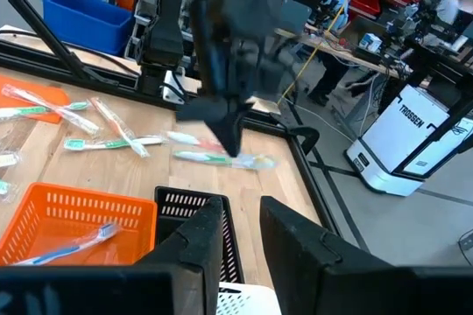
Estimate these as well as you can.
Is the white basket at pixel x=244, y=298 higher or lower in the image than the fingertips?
Lower
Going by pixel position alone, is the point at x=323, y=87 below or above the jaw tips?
Above
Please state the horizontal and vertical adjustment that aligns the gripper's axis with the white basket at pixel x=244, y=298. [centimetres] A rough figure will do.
2 cm right / 19 cm down
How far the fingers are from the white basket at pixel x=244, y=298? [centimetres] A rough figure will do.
Around 23 cm
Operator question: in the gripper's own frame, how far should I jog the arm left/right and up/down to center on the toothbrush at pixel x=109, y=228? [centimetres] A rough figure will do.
15 cm left / 16 cm down
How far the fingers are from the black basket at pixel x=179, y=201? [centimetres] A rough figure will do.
Around 32 cm
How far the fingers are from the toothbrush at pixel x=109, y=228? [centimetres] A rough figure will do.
Around 30 cm
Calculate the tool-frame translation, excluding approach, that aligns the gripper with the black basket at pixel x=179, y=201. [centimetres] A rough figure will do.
6 cm left / 15 cm down
